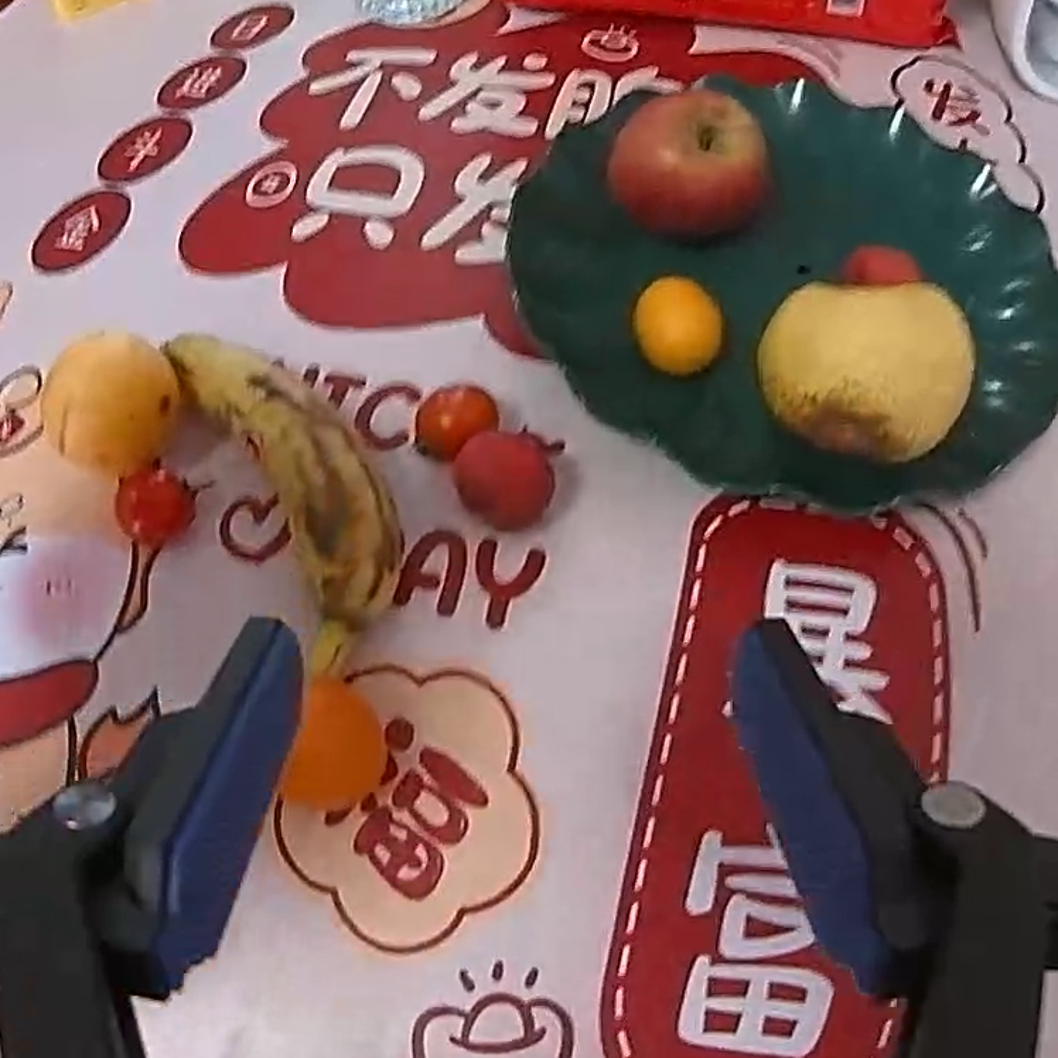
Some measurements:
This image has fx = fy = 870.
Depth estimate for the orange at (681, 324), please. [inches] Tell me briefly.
The estimated depth of the orange at (681, 324) from the camera is 12.0 inches.
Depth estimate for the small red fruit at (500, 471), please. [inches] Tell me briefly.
The estimated depth of the small red fruit at (500, 471) from the camera is 10.8 inches.
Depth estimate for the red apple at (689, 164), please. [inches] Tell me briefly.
The estimated depth of the red apple at (689, 164) from the camera is 12.7 inches.
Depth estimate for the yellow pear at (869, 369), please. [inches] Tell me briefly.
The estimated depth of the yellow pear at (869, 369) from the camera is 9.8 inches.
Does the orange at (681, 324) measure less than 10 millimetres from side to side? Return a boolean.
false
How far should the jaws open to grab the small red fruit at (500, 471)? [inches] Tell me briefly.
The estimated width of the small red fruit at (500, 471) is 1.3 inches.
